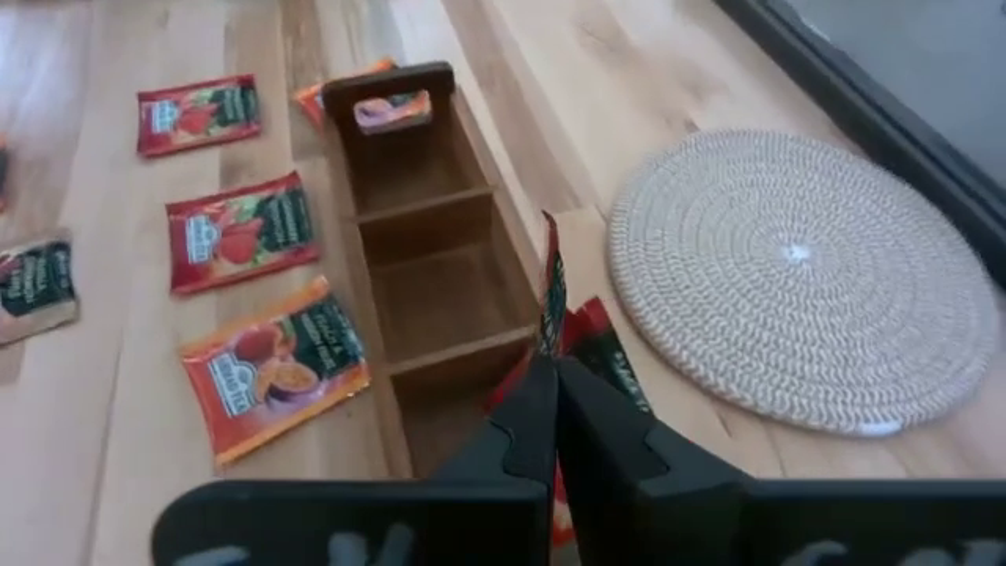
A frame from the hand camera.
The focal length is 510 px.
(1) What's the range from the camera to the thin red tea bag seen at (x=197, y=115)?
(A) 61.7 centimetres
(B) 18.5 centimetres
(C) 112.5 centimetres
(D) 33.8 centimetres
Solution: D
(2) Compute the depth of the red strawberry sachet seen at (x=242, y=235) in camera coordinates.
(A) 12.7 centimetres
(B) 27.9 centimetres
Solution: B
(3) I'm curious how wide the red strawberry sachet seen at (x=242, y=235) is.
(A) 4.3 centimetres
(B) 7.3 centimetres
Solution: B
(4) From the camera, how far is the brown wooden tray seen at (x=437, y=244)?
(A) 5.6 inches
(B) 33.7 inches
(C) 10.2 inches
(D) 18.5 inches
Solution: C
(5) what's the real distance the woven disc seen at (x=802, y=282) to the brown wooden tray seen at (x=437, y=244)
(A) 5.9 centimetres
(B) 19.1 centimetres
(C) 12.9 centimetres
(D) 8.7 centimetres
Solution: B
